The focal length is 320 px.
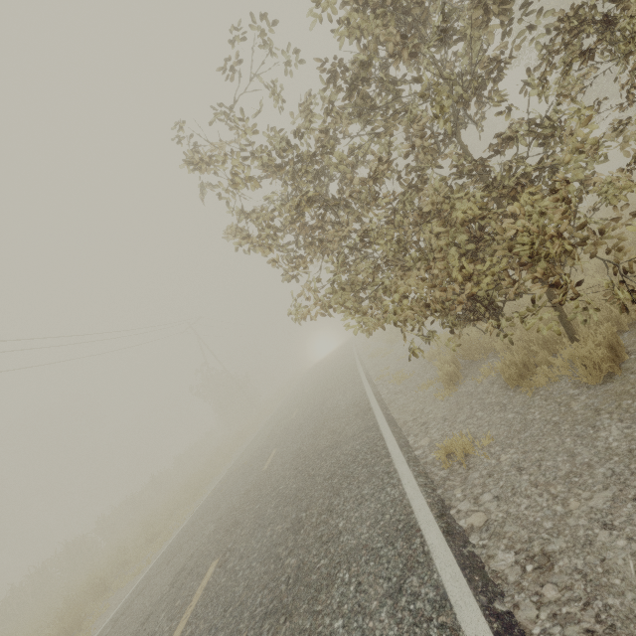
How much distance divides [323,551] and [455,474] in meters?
1.82

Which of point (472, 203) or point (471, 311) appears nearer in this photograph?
point (472, 203)

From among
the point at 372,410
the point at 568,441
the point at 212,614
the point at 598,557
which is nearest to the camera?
the point at 598,557

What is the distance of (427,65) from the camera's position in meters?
4.01

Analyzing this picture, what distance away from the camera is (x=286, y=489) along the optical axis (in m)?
6.37

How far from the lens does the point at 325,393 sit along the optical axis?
1430cm

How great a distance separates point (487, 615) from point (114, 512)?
86.4 feet

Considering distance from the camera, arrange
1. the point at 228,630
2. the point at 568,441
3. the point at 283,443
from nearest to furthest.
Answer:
1. the point at 568,441
2. the point at 228,630
3. the point at 283,443

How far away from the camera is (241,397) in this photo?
3472cm

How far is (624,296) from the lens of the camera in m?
2.94

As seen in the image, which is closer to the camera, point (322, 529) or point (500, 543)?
point (500, 543)

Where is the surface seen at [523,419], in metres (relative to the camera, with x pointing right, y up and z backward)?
(2.53, -1.25, -3.92)

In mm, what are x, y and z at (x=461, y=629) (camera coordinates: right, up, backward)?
(953, -2067, -2109)

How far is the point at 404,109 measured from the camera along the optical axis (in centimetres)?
347

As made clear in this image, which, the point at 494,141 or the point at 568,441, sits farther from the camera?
the point at 494,141

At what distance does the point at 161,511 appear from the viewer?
15297 millimetres

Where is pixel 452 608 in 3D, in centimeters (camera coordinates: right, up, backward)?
(96, -207, -227)

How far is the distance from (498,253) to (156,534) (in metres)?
14.4

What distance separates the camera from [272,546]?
4.63m

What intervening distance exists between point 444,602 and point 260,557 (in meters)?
3.11

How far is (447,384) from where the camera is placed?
244 inches

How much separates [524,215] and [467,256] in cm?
154
